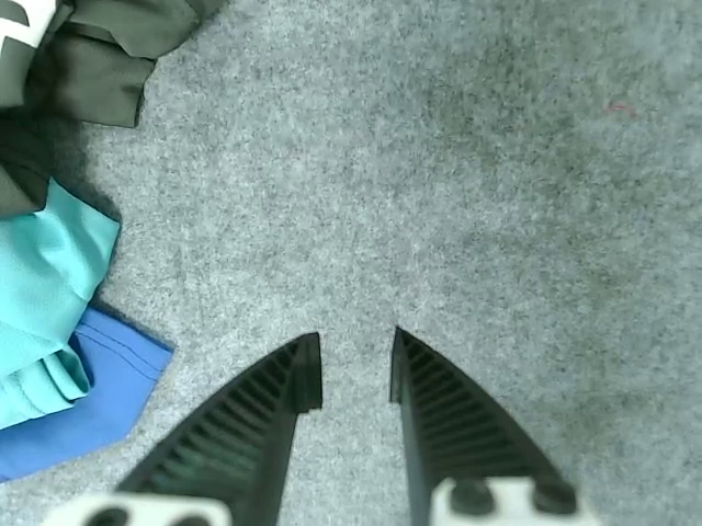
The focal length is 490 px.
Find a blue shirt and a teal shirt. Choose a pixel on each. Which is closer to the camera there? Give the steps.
Blue shirt: pixel (88, 407), depth ≈ 24.6 cm
Teal shirt: pixel (45, 286), depth ≈ 21.0 cm
Depths: 21.0 < 24.6
Answer: teal shirt
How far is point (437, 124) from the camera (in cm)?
21.4
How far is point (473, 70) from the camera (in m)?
0.209
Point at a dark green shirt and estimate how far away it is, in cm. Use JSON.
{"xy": [105, 54], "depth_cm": 19.9}
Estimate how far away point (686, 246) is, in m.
0.224
